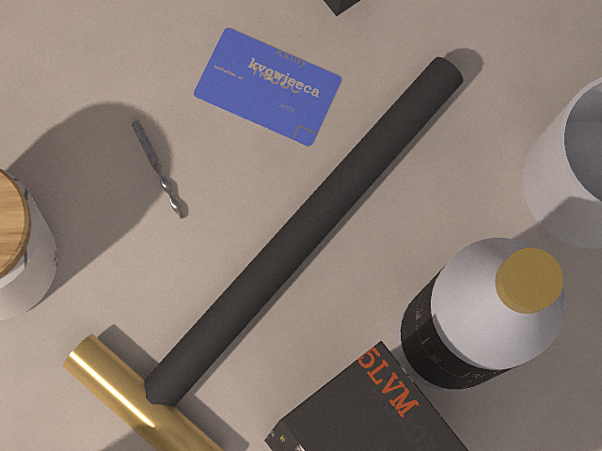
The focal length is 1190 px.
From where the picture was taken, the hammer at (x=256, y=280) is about 29.0 in away.
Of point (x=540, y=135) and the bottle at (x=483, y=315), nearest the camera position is the bottle at (x=483, y=315).
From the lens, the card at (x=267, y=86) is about 31.3 in away.
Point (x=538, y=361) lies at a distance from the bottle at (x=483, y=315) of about 7.2 in.
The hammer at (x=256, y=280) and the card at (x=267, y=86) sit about 5.5 in from each other.
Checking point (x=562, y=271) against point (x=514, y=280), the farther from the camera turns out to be point (x=562, y=271).
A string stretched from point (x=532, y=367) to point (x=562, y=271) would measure 2.7 in.
